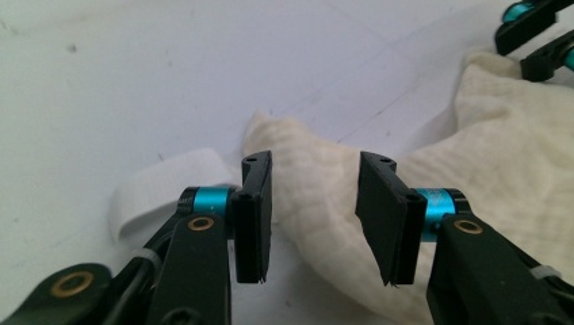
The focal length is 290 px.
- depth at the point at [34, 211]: 12.1 cm
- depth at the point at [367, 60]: 21.8 cm
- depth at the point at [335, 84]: 19.6 cm
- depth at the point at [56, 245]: 11.5 cm
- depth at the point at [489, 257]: 5.9 cm
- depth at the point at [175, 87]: 17.3 cm
